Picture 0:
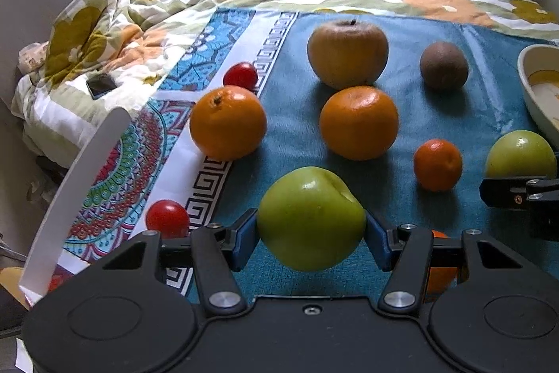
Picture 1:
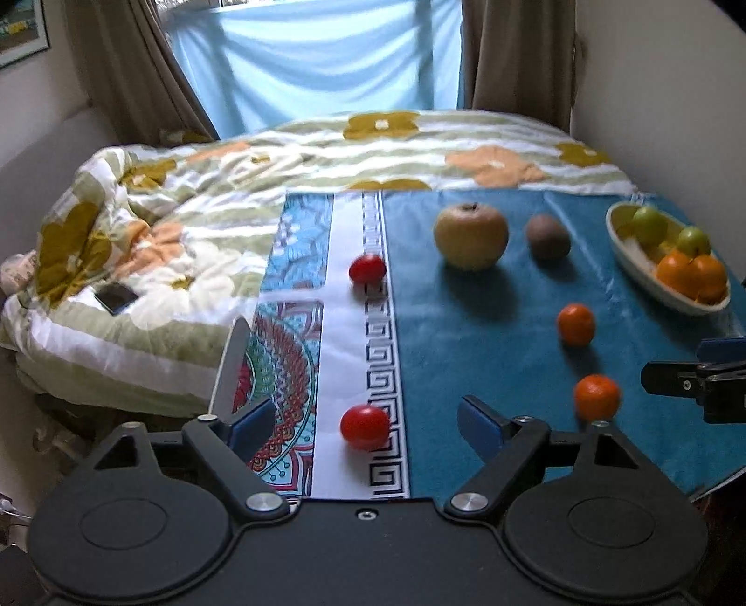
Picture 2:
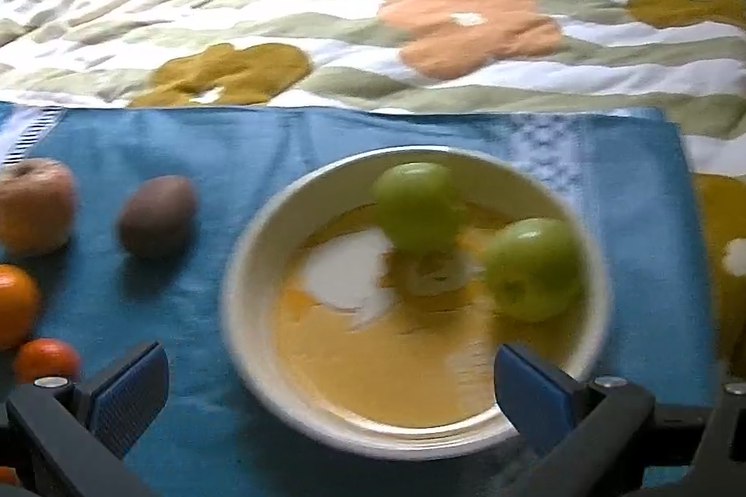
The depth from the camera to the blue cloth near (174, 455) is 11.1 inches.
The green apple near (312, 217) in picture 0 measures 1.8 inches across.
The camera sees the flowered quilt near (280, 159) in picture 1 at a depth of 37.7 inches.
